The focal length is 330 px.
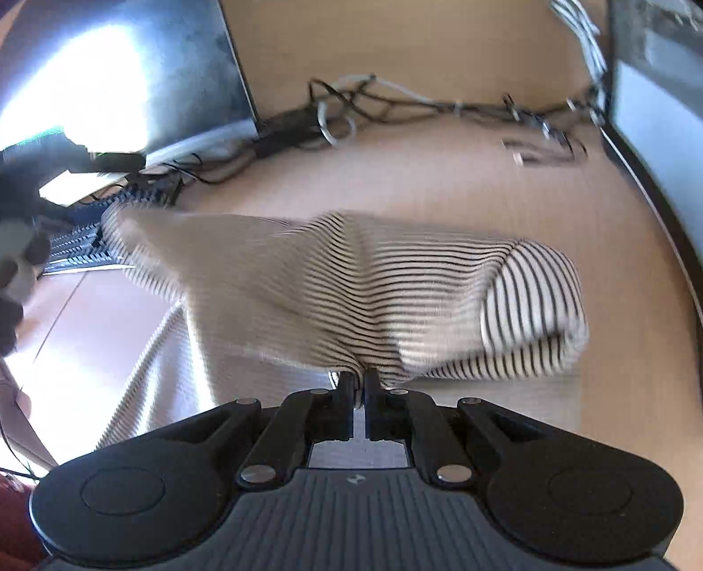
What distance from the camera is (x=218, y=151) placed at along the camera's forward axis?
0.478 meters

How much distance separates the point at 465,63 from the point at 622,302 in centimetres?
33.7

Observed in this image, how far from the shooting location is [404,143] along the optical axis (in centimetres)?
36.7

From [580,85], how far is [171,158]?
0.513m

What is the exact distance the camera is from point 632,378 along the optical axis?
13.8 centimetres

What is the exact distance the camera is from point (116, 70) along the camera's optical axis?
0.257 metres

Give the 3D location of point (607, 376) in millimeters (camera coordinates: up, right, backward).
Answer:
(-51, 149, -145)

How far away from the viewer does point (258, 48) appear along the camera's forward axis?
374 mm

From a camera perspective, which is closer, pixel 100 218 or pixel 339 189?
pixel 339 189

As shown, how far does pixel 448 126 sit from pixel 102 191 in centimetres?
57.8

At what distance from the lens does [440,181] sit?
11.76 inches

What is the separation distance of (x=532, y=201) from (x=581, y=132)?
175mm

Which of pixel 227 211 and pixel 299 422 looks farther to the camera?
pixel 227 211

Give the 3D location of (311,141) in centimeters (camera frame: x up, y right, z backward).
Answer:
(20.1, -5.6, -43.4)

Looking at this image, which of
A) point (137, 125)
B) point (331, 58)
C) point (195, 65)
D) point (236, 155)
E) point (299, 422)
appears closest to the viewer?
point (299, 422)

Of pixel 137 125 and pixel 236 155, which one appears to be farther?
pixel 236 155

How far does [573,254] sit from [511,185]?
0.097 m

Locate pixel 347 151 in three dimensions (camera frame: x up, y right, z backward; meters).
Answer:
(0.165, -0.006, -0.387)

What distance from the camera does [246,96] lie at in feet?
0.837

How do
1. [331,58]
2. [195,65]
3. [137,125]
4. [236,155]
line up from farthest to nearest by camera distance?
[236,155] → [331,58] → [137,125] → [195,65]

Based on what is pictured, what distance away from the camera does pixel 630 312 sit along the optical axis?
6.46 inches

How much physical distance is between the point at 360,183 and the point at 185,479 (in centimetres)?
31.3

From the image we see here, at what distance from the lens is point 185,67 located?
0.245m
